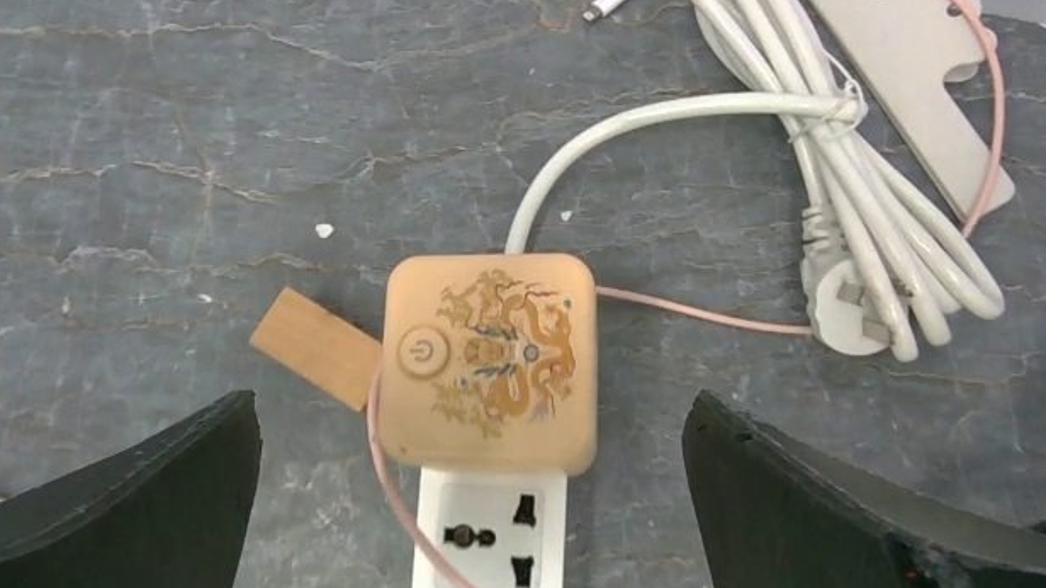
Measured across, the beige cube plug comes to 5.6 centimeters.
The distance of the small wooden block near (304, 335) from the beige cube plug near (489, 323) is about 9.8 centimeters.
